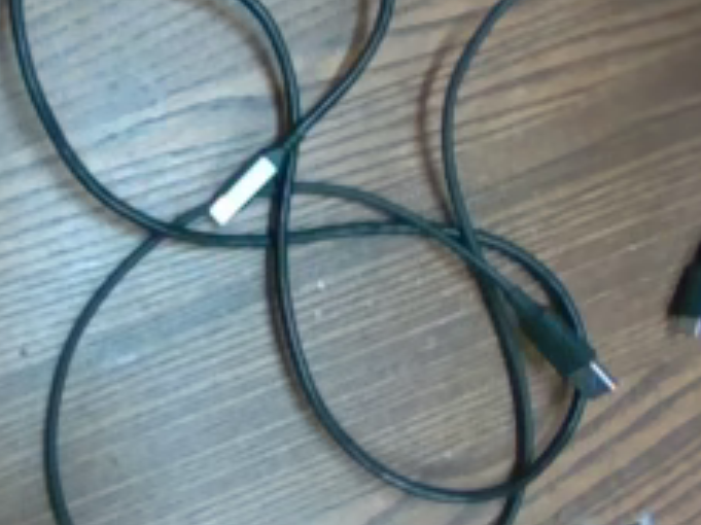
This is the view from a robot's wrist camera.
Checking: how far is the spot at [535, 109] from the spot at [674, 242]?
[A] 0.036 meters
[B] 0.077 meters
[B] 0.077 meters
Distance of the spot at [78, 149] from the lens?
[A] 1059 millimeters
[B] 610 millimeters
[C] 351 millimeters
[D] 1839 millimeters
[C] 351 millimeters
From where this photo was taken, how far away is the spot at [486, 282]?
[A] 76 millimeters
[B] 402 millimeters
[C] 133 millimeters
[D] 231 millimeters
[B] 402 millimeters
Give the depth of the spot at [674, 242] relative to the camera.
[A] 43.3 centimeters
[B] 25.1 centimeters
[A] 43.3 centimeters
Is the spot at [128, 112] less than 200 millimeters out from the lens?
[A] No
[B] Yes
[A] No
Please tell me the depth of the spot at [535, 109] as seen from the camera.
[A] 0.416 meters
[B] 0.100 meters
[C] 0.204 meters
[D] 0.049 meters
[A] 0.416 meters
